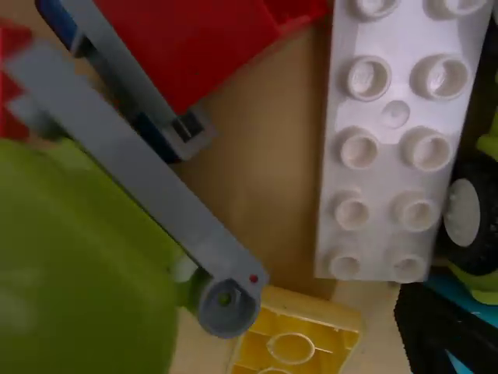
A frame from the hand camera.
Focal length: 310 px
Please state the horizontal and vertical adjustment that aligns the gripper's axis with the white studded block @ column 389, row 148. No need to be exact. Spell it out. one inch to the right and two inches up
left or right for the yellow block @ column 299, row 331 right
